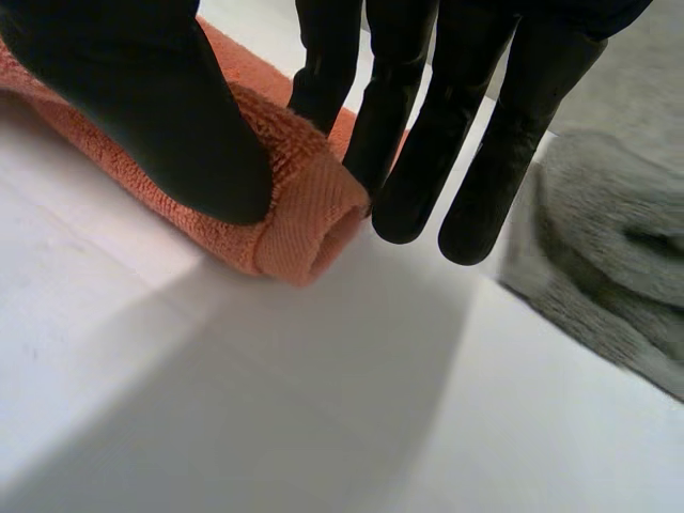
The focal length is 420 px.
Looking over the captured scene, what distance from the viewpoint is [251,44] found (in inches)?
13.14

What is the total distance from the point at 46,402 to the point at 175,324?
3.5 centimetres

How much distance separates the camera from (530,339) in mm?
177

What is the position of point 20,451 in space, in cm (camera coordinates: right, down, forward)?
(-6.5, 4.0, 8.5)

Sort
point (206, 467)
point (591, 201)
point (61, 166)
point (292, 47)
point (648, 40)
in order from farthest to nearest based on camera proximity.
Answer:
point (648, 40) → point (292, 47) → point (591, 201) → point (61, 166) → point (206, 467)

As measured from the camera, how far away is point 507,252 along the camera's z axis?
0.22 meters

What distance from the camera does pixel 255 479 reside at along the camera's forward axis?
0.319 feet

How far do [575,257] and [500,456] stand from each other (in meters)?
0.10

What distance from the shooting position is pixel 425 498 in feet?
0.36

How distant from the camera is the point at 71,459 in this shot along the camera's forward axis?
0.09 meters

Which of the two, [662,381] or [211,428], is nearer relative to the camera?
[211,428]

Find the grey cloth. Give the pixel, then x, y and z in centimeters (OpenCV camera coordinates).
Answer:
(609, 268), at (11.9, 0.7, 18.3)

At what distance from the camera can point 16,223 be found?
0.13 metres

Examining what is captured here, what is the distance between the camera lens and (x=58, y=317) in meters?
0.11

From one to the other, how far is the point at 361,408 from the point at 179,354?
5.4 centimetres

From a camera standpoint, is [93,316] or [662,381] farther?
[662,381]

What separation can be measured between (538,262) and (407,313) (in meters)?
0.08

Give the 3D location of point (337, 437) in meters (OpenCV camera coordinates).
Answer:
(0.000, 0.049, 0.112)
